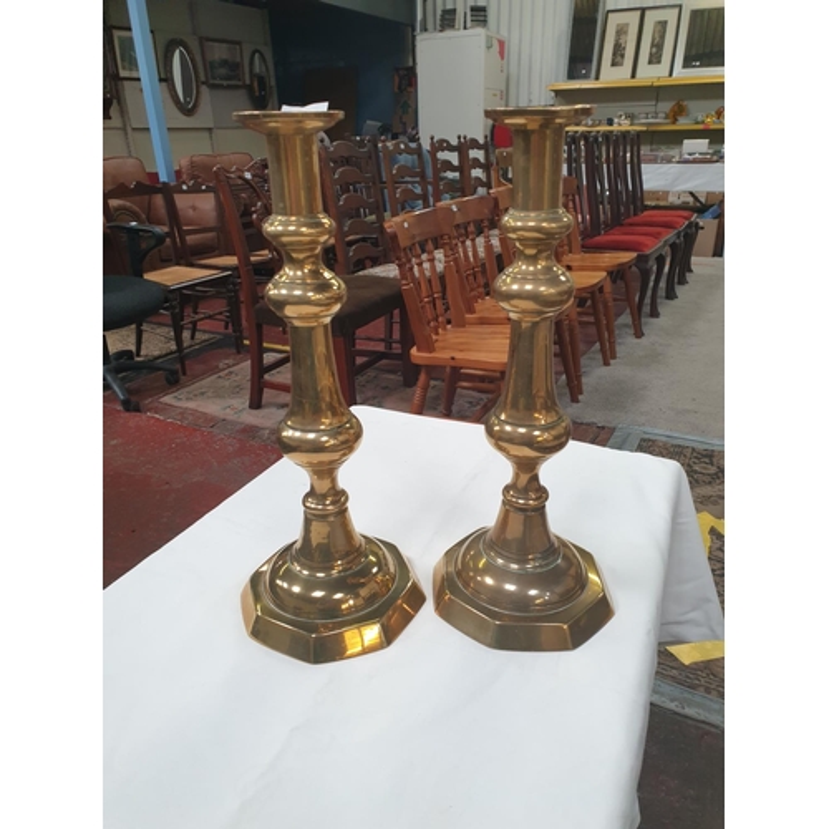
Estimate the camera's range to the black office chair at (131, 307). Measure in metres. A rough figure will do.
3.8m
